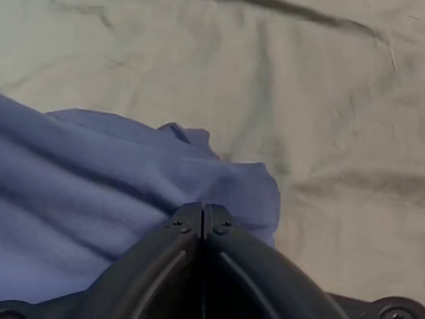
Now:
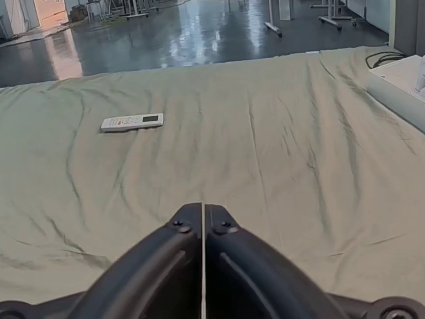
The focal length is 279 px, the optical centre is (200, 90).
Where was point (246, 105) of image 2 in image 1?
out of view
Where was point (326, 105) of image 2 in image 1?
out of view
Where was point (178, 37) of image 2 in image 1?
out of view
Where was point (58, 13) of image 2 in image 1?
out of view
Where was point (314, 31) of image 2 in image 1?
out of view
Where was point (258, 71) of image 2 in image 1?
out of view
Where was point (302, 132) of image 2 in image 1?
out of view
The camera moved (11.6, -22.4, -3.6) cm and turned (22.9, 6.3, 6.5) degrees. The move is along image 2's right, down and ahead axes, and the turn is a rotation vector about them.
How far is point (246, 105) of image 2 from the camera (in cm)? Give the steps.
In image 1: out of view, so can't triangulate
Estimated depth ≈ 69.4 cm
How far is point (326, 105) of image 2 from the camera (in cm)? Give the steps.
In image 1: out of view, so can't triangulate
Estimated depth ≈ 63.4 cm
